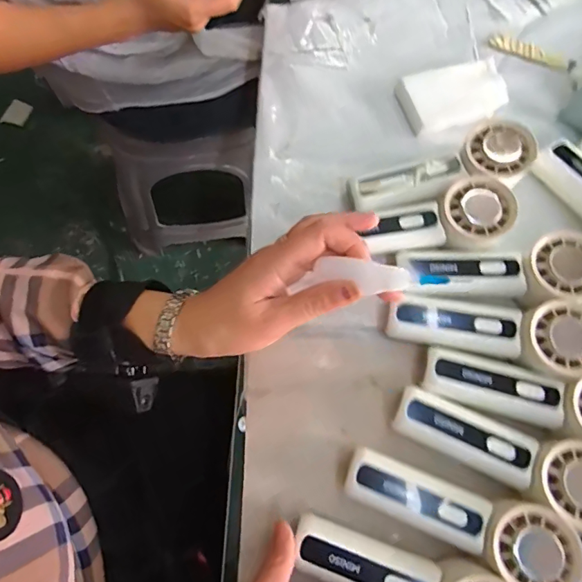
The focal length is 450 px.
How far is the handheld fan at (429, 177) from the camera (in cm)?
40.4
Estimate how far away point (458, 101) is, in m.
0.437
